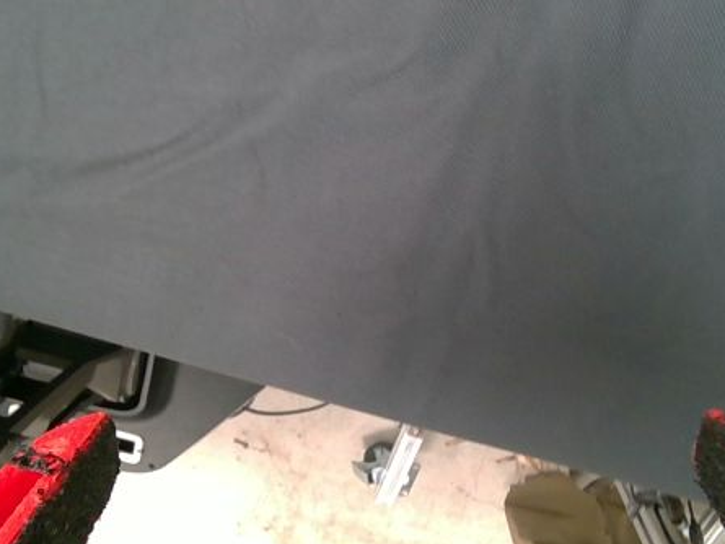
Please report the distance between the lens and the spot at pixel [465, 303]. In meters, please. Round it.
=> 0.25 m
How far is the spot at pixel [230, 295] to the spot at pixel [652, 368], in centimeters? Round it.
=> 18 cm
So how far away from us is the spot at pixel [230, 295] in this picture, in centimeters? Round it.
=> 25 cm
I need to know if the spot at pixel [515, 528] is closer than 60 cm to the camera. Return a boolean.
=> false
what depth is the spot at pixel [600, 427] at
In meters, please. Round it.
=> 0.27 m
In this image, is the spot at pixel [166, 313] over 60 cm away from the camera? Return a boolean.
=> false
